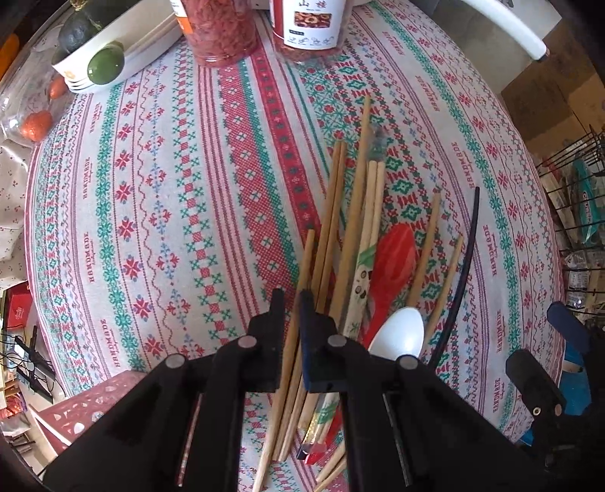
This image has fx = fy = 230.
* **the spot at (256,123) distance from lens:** 14 cm
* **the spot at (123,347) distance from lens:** 13 cm
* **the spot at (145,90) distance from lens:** 15 cm
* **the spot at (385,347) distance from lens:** 11 cm
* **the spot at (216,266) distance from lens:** 13 cm
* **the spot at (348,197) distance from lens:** 14 cm
